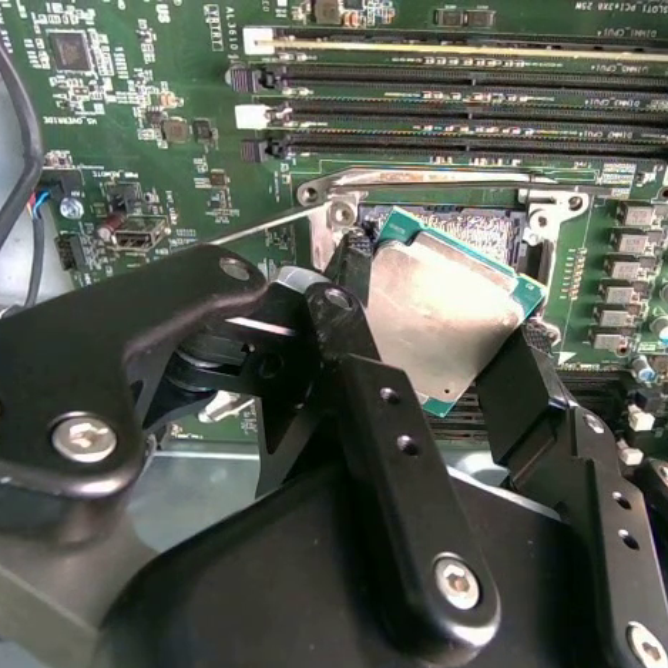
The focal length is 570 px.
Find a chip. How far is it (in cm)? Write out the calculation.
Location: (69, 43)
Opposite edges: (70, 32), (70, 70)
Apparent size = 70 - 32 = 38 px
Physical size ≈ 1.1 cm
Depth = focal length * physical size / apparent size = 570 * 1.1 / 38 = 16.5 cm
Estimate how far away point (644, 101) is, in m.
0.180
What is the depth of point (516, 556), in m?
0.081
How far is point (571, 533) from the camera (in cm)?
9.1
